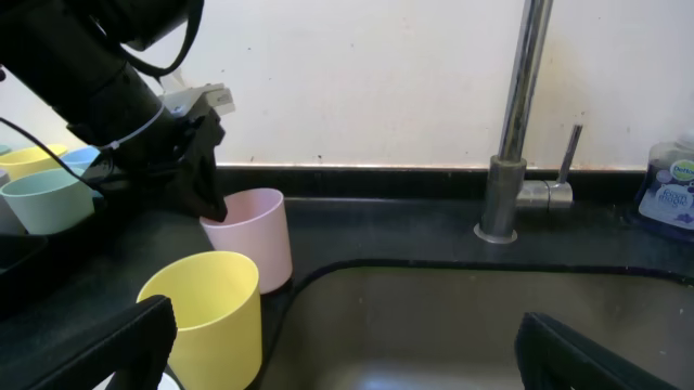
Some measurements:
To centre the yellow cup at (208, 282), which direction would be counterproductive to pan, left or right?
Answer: Right
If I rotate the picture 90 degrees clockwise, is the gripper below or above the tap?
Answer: Above
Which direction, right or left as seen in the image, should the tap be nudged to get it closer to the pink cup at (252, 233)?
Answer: Left
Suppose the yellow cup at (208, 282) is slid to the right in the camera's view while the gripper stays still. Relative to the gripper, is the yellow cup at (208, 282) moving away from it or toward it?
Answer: Toward it
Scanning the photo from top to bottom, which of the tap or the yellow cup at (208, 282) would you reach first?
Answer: The tap
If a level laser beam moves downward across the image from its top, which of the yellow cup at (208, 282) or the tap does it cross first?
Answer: The tap
